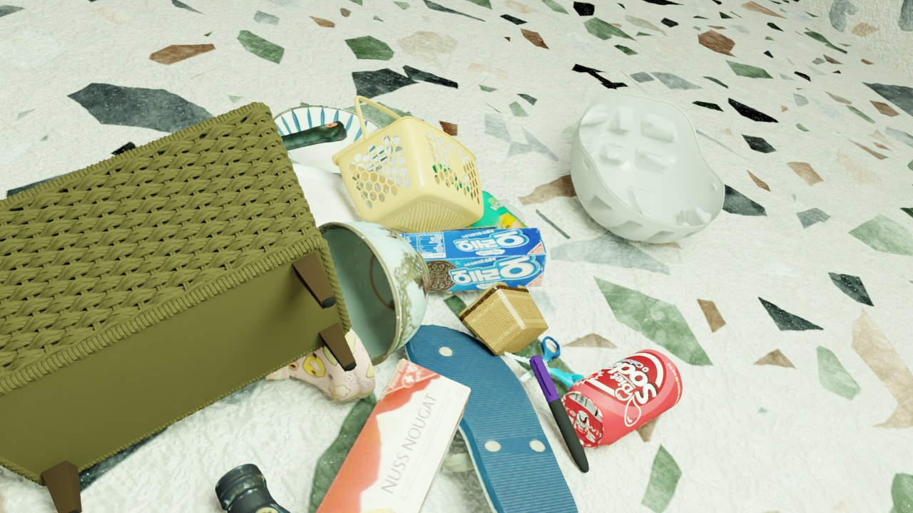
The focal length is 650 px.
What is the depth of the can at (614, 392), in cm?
74.0
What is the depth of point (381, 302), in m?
0.676
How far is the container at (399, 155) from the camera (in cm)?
85.8
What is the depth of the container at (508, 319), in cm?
77.0
